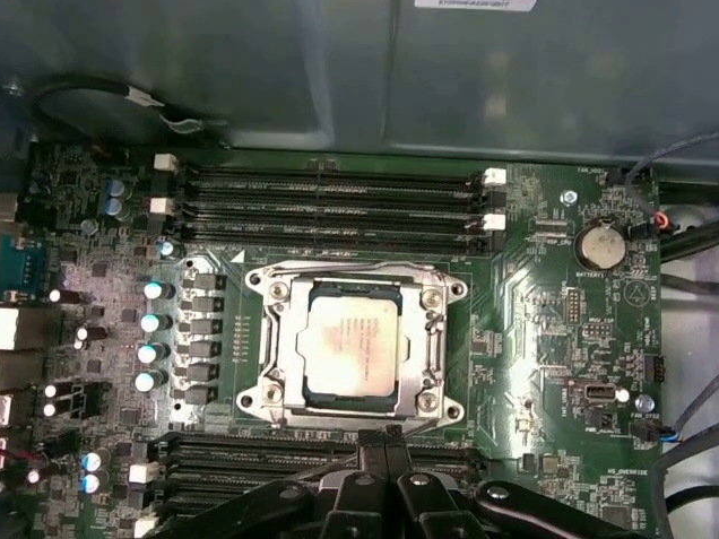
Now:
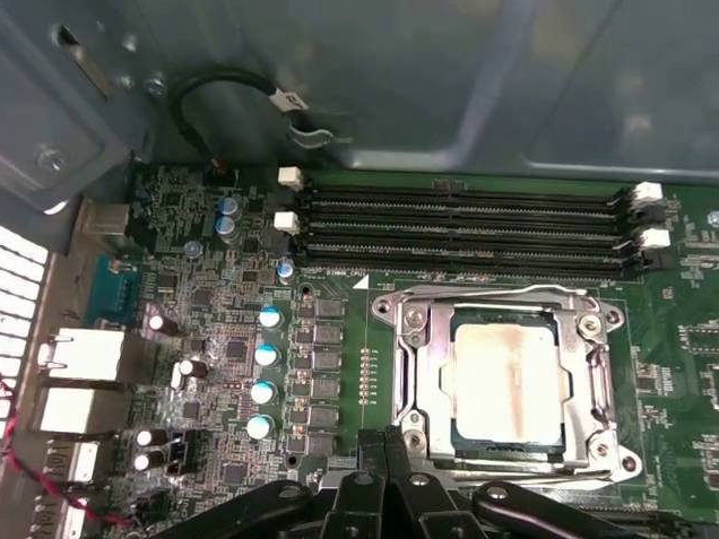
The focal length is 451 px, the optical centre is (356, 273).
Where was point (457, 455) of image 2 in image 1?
[307, 405]
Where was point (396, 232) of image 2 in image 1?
[269, 210]
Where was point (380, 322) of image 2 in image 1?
[252, 292]
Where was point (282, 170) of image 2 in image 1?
[157, 157]
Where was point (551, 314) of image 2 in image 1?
[399, 288]
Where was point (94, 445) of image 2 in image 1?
[8, 397]
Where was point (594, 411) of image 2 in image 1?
[426, 371]
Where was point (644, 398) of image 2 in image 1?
[476, 359]
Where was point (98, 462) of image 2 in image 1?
[15, 410]
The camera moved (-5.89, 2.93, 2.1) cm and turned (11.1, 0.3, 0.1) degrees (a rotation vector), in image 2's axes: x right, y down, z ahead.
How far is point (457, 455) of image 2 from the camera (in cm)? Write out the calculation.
Match in image 1: (307, 405)
Lens distortion: small
With the camera's turn undone = (307, 405) rotated by (-11.1, -0.3, -0.1) degrees = (301, 507)
Disparity in x = 301 - 457 = -156 px
Pixels from centre = 301 - 356 = -55 px
Depth = (focal length · move right - pixels from centre · move ahead) / disparity = (451 · (-5.89) - (-55) · 2.1) / (-156) = (-2656.39 - (-115.5)) / (-156) = -2540.89 / (-156) = 16.3 cm
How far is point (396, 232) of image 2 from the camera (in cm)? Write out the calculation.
Match in image 1: (269, 210)
Lens distortion: small
With the camera's turn undone = (269, 210) rotated by (-11.1, -0.3, -0.1) degrees = (267, 298)
Disparity in x = 267 - 396 = -129 px
Pixels from centre = 267 - 356 = -89 px
Depth = (focal length · move right - pixels from centre · move ahead) / disparity = (451 · (-5.89) - (-89) · 2.1) / (-129) = (-2656.39 - (-186.9)) / (-129) = -2469.49 / (-129) = 19.1 cm
